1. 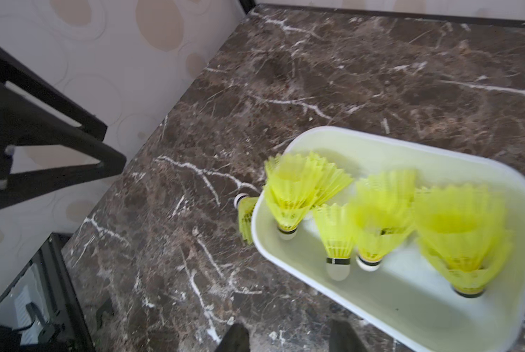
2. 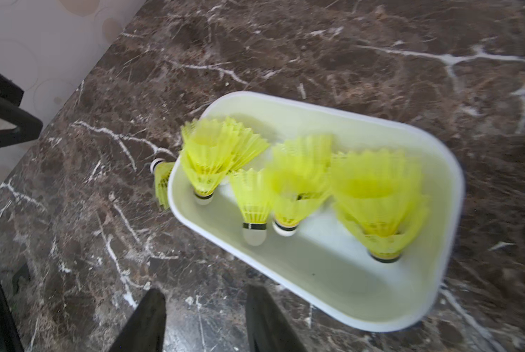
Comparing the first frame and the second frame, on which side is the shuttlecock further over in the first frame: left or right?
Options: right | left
right
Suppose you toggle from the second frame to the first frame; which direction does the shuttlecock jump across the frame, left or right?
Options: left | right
right
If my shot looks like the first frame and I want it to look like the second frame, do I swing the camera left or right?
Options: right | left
right
